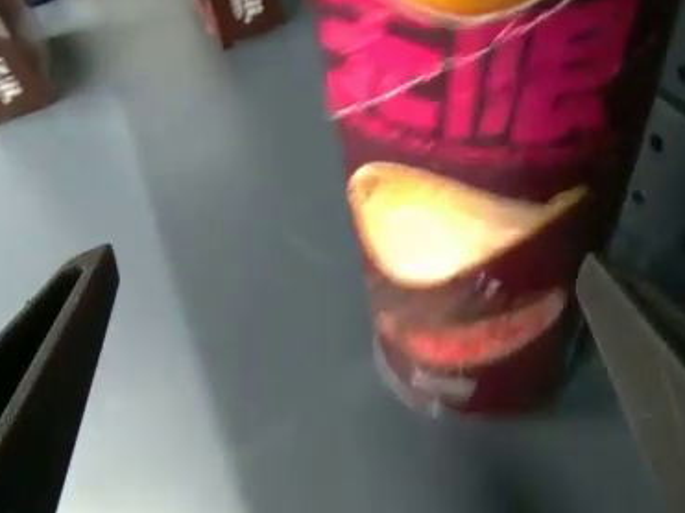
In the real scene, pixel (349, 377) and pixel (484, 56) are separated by 145 mm, point to point.
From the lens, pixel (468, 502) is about 190 mm away.
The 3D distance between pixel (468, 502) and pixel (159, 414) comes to 117 mm.
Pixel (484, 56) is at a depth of 107 mm.
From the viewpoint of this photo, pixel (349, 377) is 226 mm away.
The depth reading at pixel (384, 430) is 210 mm.
